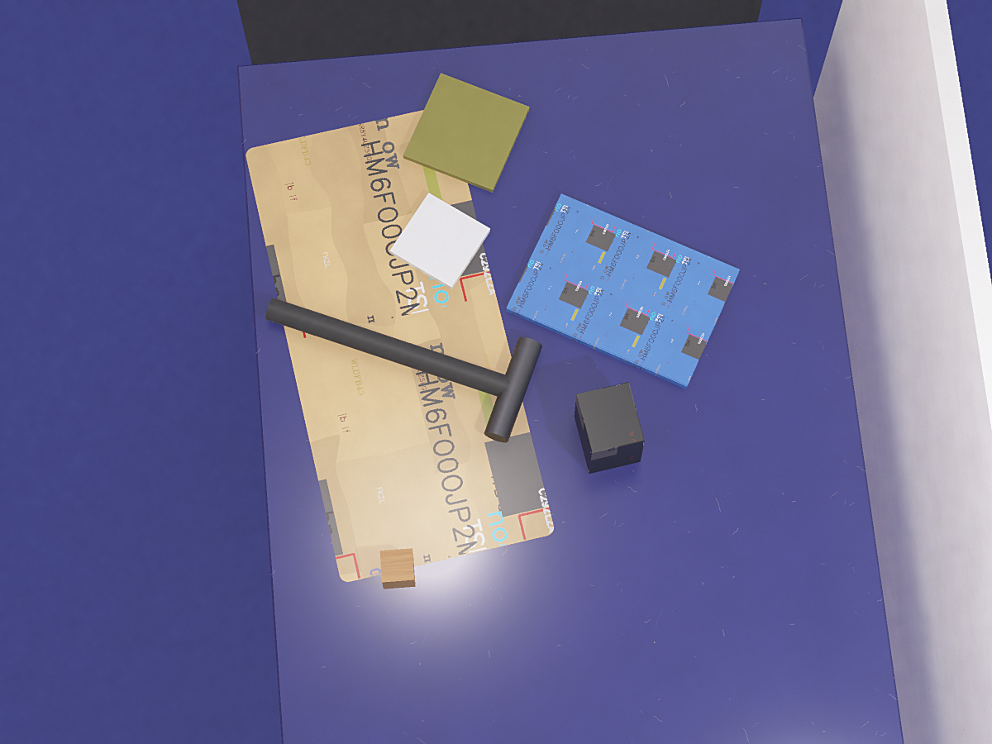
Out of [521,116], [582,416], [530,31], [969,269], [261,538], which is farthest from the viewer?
[261,538]

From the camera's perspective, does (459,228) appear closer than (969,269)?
No

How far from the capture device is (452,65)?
8.832 feet

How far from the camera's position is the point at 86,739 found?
3.316m

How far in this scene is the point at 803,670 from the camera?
2495 mm

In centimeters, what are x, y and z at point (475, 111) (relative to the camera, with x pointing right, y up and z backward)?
(-2.2, 28.4, -266.7)

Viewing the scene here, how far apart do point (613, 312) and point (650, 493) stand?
199mm

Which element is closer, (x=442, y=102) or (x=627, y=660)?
(x=627, y=660)

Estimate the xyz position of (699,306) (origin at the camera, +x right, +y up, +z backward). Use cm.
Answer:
(21.6, 7.0, -259.8)

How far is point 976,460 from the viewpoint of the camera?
2227 mm

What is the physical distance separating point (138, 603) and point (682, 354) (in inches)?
43.24

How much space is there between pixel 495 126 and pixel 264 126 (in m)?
0.252

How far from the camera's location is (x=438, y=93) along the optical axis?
2674 mm

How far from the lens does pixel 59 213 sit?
3.538 m

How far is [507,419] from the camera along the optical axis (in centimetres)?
254.8

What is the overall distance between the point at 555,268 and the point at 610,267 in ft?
0.193

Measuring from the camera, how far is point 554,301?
8.531ft
